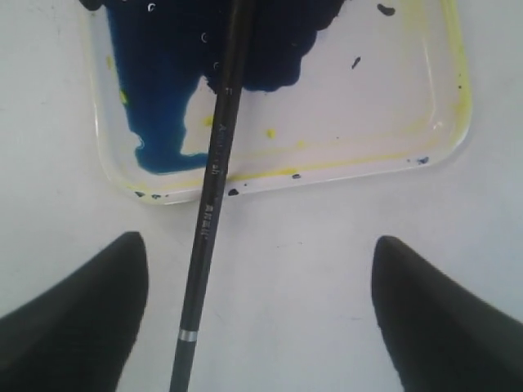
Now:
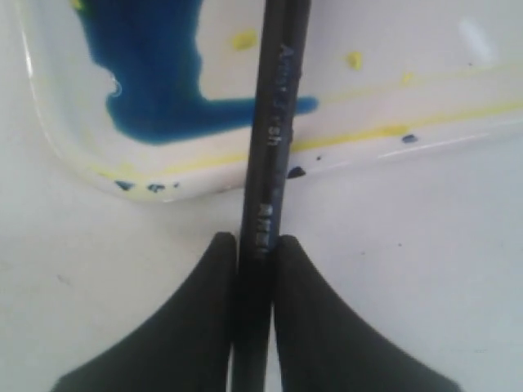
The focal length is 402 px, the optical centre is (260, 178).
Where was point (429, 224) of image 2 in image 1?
[311, 228]
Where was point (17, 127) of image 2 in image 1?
[87, 161]
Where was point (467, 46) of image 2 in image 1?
[333, 128]
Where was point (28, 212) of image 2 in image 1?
[87, 207]
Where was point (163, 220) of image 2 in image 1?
[158, 216]
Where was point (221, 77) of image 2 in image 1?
[196, 139]
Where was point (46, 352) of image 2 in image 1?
hidden
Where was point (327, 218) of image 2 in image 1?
[251, 220]
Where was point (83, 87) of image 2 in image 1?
[123, 142]
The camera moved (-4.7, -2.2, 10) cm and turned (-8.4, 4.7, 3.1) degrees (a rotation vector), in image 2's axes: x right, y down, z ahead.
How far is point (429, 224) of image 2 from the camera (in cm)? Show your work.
Same point in image 1: (311, 228)
Lens distortion: small
Without the rotation = (311, 228) rotated by (8.4, -4.7, -3.1) degrees = (278, 167)
Disparity in x = 278 - 429 = -151 px
Pixels from centre = 278 - 260 = 18 px
Depth = (focal length × move right - pixels from centre × move ahead) / disparity = (402 × (-4.7) - 18 × 10) / (-151) = (-1889.4 - 180) / (-151) = -2069.4 / (-151) = 13.7 cm
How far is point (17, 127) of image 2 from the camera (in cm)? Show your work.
Same point in image 1: (87, 161)
Lens distortion: small
Without the rotation = (87, 161) rotated by (8.4, -4.7, -3.1) degrees = (41, 110)
Disparity in x = 41 - 17 = 24 px
Pixels from centre = 41 - 260 = -219 px
Depth = (focal length × move right - pixels from centre × move ahead) / disparity = (402 × (-4.7) - (-219) × 10) / 24 = (-1889.4 - (-2190)) / 24 = 300.6 / 24 = 12.5 cm
